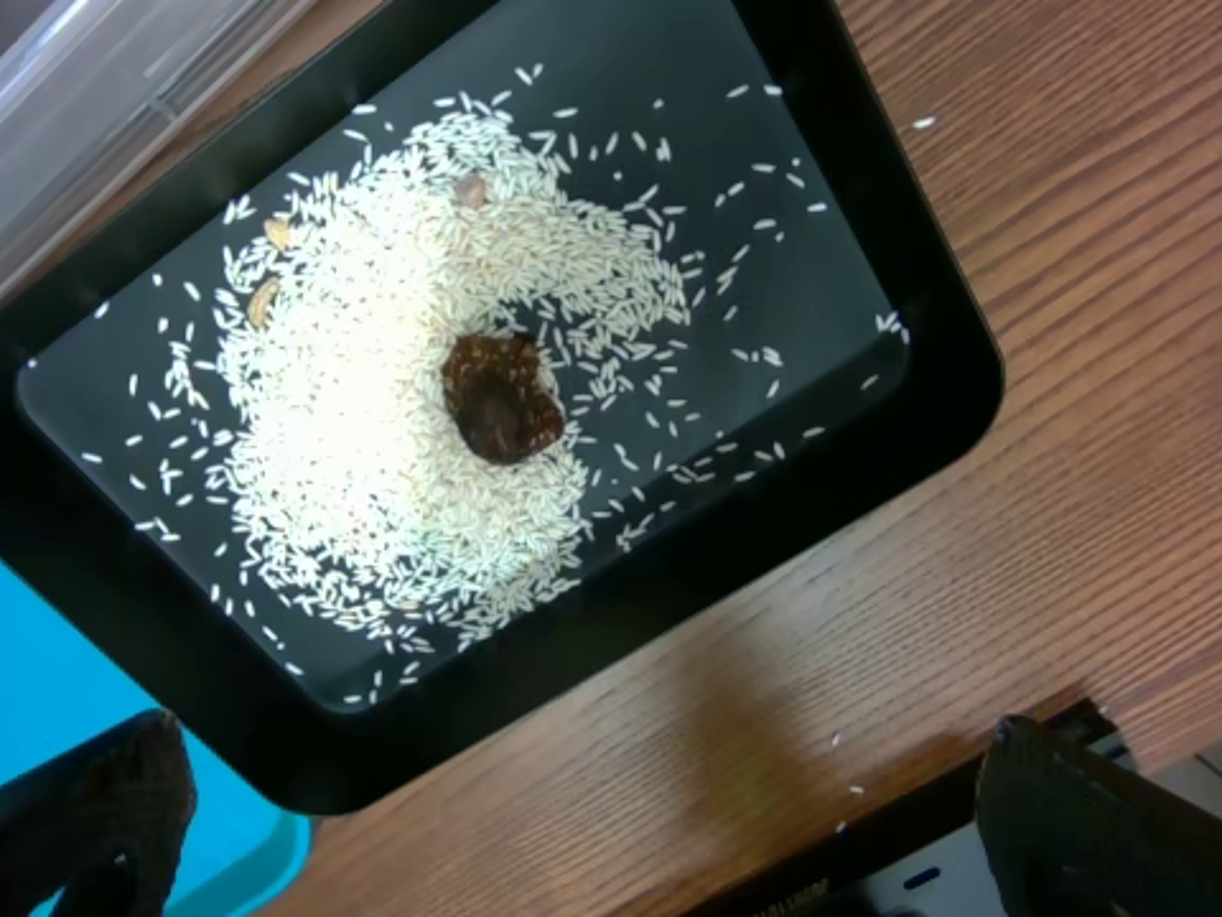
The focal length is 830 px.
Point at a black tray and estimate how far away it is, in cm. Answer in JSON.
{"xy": [892, 436], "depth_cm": 27.4}
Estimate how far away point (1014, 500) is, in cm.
30.2
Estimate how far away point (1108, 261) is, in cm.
27.0
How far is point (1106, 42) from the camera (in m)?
0.245
